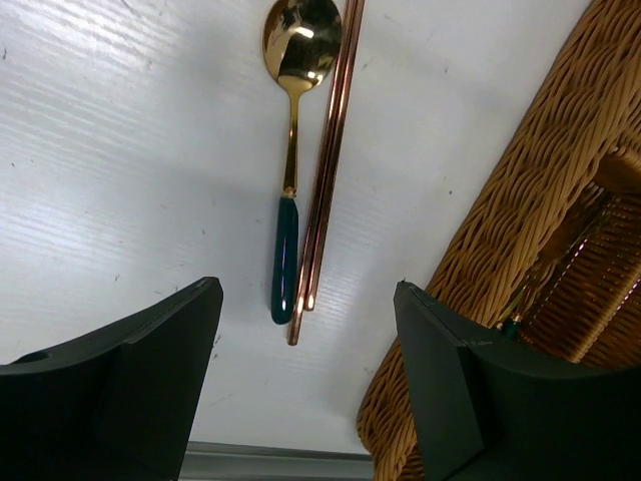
Judging from the image, how far is the spot at pixel [265, 384] from the spot at pixel [466, 114] (inches)? Roughly is fine. Reply in plain English.
9 in
What's the distance from my viewpoint to the spot at pixel [395, 225] (inches)? Roughly is fine. Reply in plain English.
Its depth is about 10 in.
How far away does the spot at pixel [468, 133] sit from the point where this was shot (inches)? Roughly is fine. Reply in plain English.
Its depth is about 10 in.
How distant is the spot at pixel [340, 131] from the spot at pixel [395, 225] (inches)? Roughly is fine. Reply in plain English.
approx 3 in
Which of the spot at pixel [340, 131] and the spot at pixel [586, 238] is the camera farther from? Reply in plain English.
The spot at pixel [586, 238], I'd say.
If I drew a straight line from the spot at pixel [388, 449] to the spot at pixel [468, 133], how long would it be (inches)? Roughly is fine. Reply in plain English.
Straight line: 8 in.
Could you estimate how far the spot at pixel [388, 449] is from the camera (inches)? Roughly is fine. Reply in plain English.
10 in or so.
What depth does the camera see the spot at pixel [265, 384] at (inches)? Roughly is fine. Reply in plain English.
The depth is 11 in.
